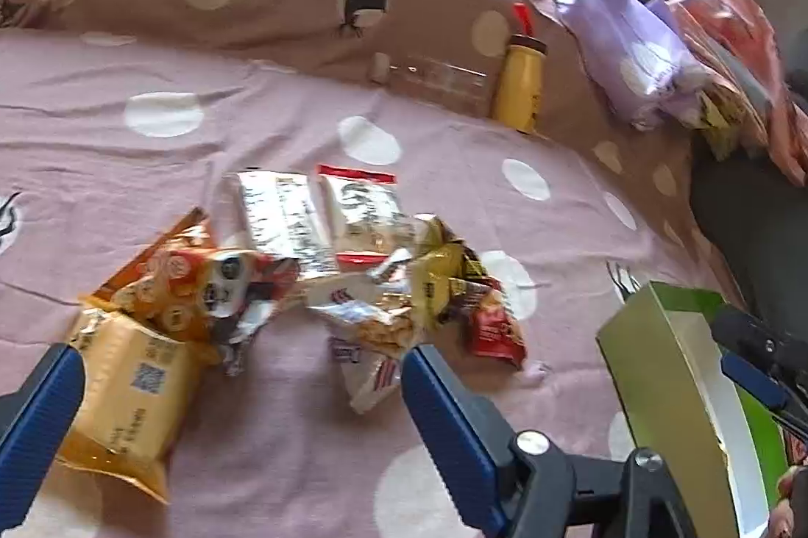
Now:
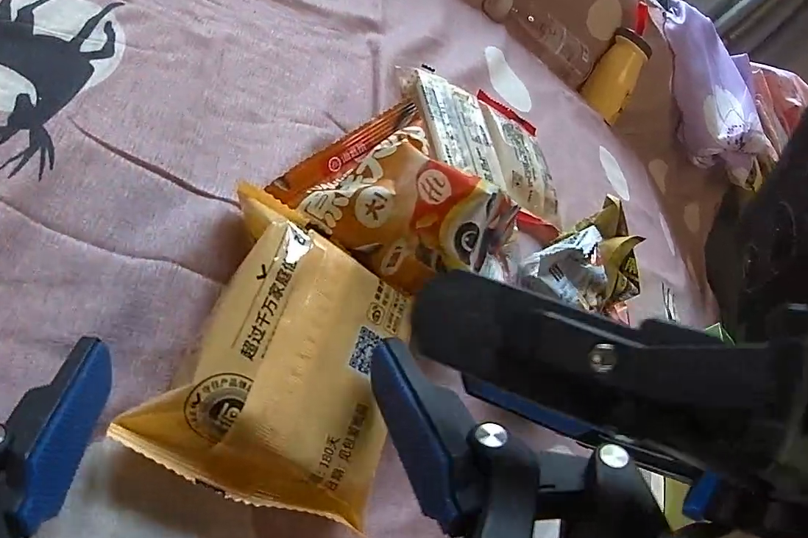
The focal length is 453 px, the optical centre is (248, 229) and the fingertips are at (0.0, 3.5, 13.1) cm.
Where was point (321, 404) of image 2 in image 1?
[111, 408]
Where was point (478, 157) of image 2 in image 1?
[291, 227]
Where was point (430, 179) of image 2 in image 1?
[173, 262]
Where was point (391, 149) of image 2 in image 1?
[166, 250]
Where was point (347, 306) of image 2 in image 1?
[128, 351]
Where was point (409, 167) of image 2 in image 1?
[163, 259]
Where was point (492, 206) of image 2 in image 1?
[234, 267]
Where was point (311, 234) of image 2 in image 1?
[113, 313]
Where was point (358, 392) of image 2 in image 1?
[139, 401]
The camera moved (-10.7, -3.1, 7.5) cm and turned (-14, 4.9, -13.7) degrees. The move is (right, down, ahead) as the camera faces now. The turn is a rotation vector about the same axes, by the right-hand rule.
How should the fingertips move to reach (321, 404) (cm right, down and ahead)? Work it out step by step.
Match in image 1: (111, 408)
Lens distortion: too large to triangulate
Depth by eye ≈ 11.1 cm
Right of the camera ≈ 1.9 cm
Down from the camera ≈ 4.6 cm
Offset = (right, down, depth) − fingertips = (1.9, 4.6, 11.1) − (0.0, 3.5, 13.1) = (1.9, 1.1, -2.0) cm
Between the fingers? yes
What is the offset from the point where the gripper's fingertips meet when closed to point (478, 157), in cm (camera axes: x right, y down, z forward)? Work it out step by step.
Match in image 1: (291, 227)
Lens distortion: too large to triangulate
Depth by eye ≈ 21.5 cm
Right of the camera ≈ 12.2 cm
Down from the camera ≈ -3.8 cm
Offset = (right, down, depth) − fingertips = (12.2, -3.8, 21.5) − (0.0, 3.5, 13.1) = (12.2, -7.3, 8.4) cm
Between the fingers? no
